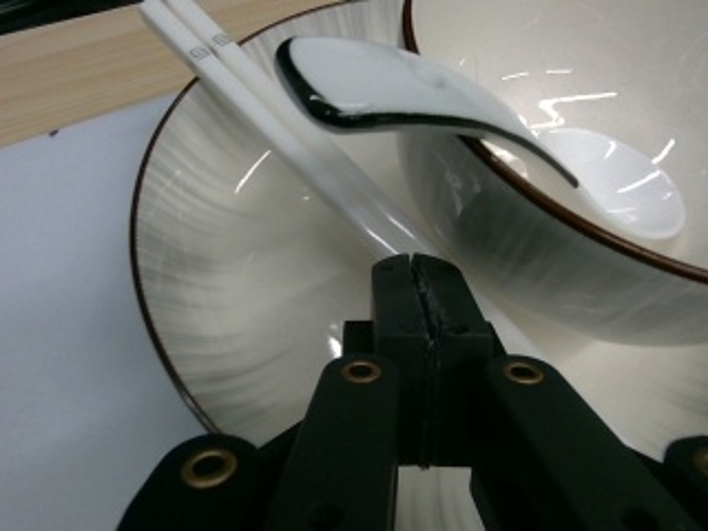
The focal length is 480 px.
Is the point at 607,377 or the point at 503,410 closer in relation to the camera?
the point at 503,410

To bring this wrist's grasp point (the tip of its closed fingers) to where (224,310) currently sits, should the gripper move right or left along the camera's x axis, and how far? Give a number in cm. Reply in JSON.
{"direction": "left", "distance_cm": 4.7}

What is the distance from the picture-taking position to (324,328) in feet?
0.437

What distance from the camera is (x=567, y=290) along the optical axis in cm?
8.4

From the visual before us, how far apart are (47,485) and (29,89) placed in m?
0.174

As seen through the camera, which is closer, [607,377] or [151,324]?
[151,324]

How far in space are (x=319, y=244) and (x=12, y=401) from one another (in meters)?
0.091

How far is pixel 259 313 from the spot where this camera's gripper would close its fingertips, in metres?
0.044

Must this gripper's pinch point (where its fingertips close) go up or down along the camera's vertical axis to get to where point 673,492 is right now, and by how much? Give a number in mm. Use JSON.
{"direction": "down", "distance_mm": 19}

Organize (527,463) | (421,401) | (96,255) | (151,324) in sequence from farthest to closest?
(96,255) → (151,324) → (421,401) → (527,463)

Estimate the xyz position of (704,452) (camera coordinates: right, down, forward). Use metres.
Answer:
(0.042, 0.023, 0.056)

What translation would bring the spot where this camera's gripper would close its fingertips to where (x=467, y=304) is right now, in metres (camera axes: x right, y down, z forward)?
(0.007, -0.001, -0.029)

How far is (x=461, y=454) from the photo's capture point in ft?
0.261

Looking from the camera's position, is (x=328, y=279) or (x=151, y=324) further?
(x=328, y=279)

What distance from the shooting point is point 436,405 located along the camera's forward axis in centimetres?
7.8

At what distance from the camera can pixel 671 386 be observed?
0.414 feet

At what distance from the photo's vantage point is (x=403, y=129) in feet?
0.208

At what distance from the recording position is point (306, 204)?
6.02 inches

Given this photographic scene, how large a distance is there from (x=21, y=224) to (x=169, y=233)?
2.46 inches

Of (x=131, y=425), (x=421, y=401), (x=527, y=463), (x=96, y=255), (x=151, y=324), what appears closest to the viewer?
(x=527, y=463)

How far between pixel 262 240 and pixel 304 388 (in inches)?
1.85

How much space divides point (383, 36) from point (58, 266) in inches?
5.23

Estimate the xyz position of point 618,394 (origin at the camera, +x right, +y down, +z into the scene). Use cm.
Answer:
(7.2, 3.5, 12.7)

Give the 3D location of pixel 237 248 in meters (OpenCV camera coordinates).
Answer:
(-0.034, -0.005, 0.141)

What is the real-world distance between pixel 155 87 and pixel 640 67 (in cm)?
19.2

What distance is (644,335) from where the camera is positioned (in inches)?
3.50

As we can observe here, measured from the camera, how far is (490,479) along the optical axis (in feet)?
0.236
